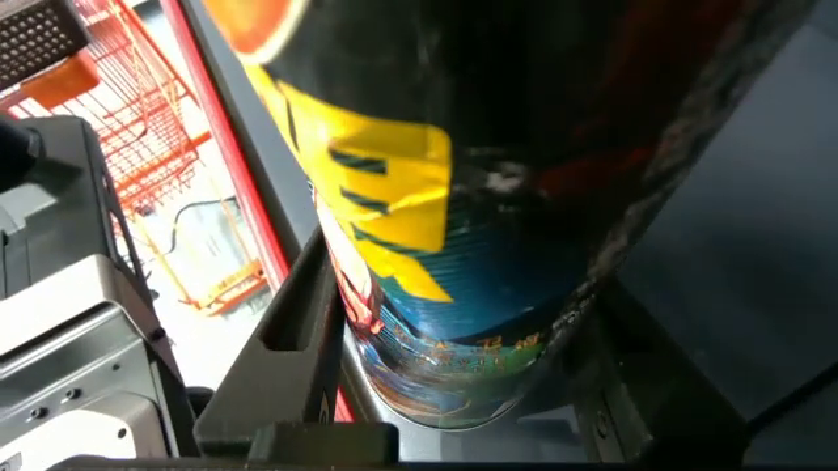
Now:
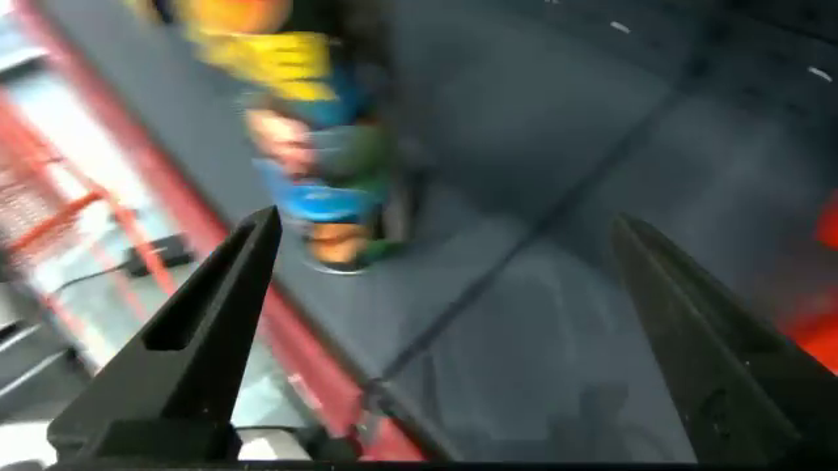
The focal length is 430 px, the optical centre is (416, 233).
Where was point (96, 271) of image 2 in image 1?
[210, 201]
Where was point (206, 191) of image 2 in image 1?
[290, 227]
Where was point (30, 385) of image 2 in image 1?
[112, 369]
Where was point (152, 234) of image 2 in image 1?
hidden
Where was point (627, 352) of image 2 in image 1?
out of view
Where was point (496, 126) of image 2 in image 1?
[700, 197]
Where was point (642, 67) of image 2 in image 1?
out of view
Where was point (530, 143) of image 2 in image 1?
[754, 237]
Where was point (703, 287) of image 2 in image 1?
on the gripper
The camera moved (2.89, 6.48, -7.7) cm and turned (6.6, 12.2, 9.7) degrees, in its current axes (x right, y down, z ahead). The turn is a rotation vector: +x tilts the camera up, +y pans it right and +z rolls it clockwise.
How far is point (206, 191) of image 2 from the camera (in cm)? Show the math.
In image 1: (290, 227)
Lens distortion: small
Corrected for the turn = (290, 227) rotated by (-6.6, -12.2, -9.7) degrees = (186, 310)
Disparity in y = 310 - 191 = 119 px
Pixels from centre = 310 - 233 = 77 px
Depth = (focal length · move down - pixels from centre · move ahead) / disparity = (430 · 6.48 - 77 · (-7.7)) / 119 = (2786.4 - (-592.9)) / 119 = 3379.3 / 119 = 28.4 cm
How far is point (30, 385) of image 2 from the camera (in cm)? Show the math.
In image 1: (112, 369)
Lens distortion: small
Corrected for the turn = (112, 369) rotated by (-6.6, -12.2, -9.7) degrees = (-35, 534)
Disparity in y = 534 - 385 = 149 px
Pixels from centre = 534 - 233 = 301 px
Depth = (focal length · move down - pixels from centre · move ahead) / disparity = (430 · 6.48 - 301 · (-7.7)) / 149 = (2786.4 - (-2317.7)) / 149 = 5104.1 / 149 = 34.3 cm
